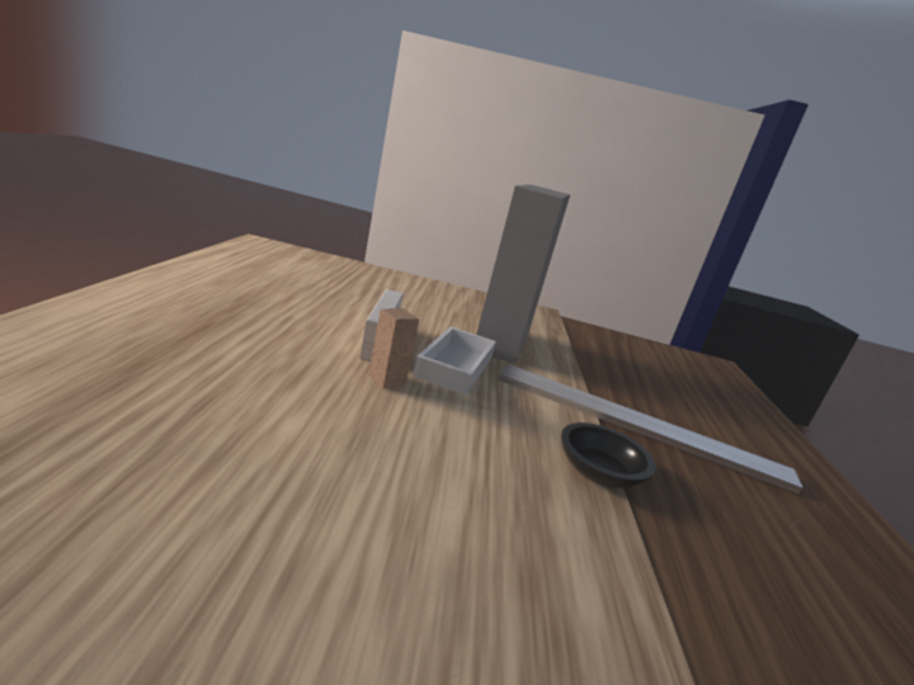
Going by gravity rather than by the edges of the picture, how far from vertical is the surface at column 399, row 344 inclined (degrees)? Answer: 0°
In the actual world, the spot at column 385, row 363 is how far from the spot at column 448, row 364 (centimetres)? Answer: 7.5cm
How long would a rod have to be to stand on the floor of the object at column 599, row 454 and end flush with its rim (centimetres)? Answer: 1.2cm
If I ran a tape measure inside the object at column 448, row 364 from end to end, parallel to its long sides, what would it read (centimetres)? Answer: 7.7cm
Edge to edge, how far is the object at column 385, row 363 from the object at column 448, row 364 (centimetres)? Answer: 1.4cm
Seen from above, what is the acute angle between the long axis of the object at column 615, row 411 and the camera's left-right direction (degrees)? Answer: 22°
